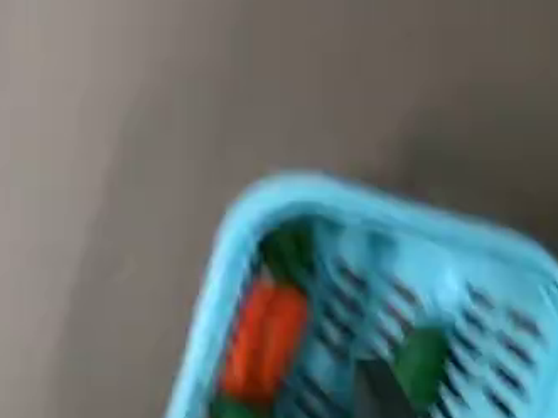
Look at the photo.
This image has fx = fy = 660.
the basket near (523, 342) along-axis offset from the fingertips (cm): 21.4
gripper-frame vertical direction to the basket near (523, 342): down
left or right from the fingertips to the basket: right
